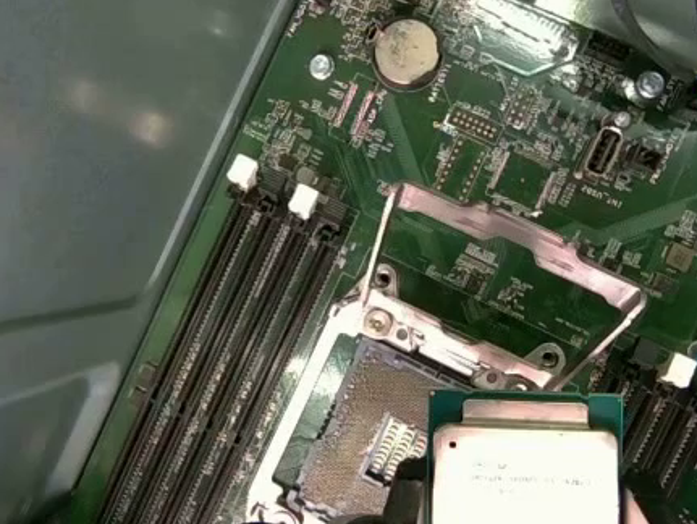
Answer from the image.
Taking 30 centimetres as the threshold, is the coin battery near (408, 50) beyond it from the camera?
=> No
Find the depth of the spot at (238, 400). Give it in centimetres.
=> The depth is 20.8 centimetres.
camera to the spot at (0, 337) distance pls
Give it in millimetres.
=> Somewhere near 146 millimetres.
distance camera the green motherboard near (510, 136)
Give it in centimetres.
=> 19.2 centimetres or so.
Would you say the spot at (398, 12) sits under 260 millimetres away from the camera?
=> Yes
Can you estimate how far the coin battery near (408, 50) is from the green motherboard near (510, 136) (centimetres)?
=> roughly 4.1 centimetres
